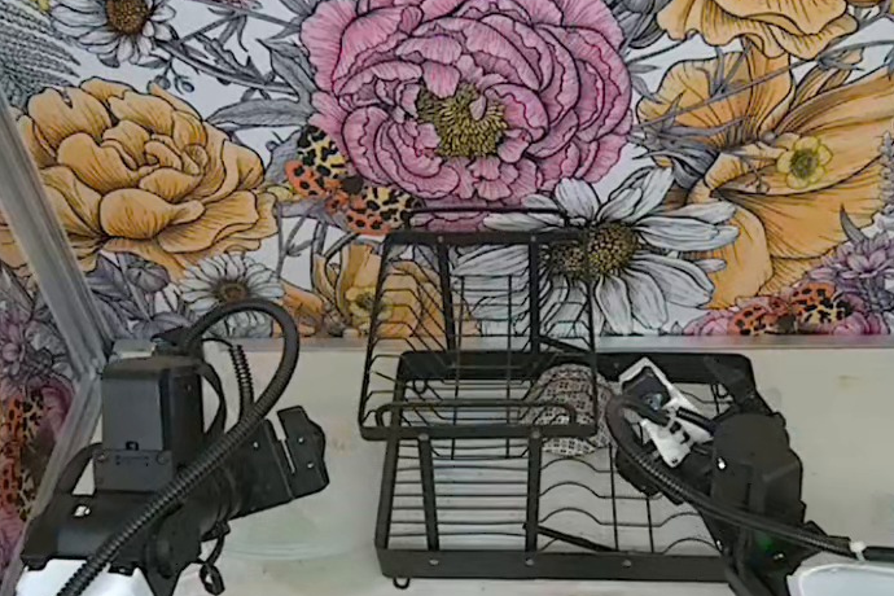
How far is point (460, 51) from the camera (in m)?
0.989
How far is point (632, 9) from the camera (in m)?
0.956
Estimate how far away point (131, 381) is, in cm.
59.8
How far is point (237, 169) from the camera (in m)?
1.090
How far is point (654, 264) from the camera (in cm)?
119.3
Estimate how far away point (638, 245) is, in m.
1.168
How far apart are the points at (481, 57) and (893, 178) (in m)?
0.476
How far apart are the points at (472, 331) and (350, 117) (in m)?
0.329
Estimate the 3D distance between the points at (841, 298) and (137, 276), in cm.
87.4
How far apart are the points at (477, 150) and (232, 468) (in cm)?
51.9
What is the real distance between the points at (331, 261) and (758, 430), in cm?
63.0
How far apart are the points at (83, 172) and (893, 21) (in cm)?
86.6
